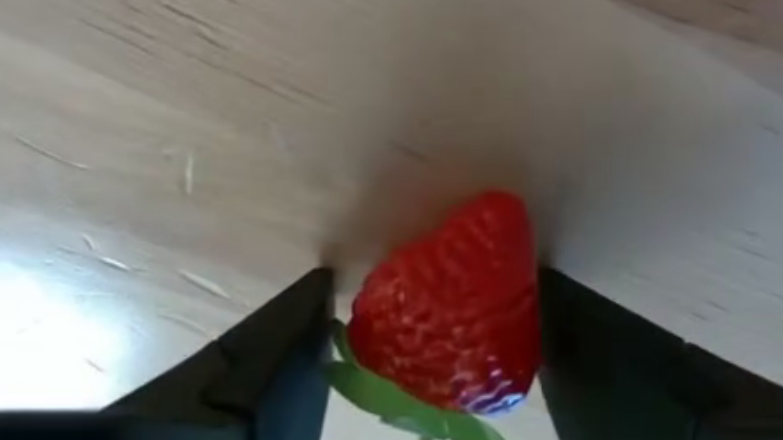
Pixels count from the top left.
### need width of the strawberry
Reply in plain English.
To grasp the strawberry, the gripper must open about 2.9 centimetres.

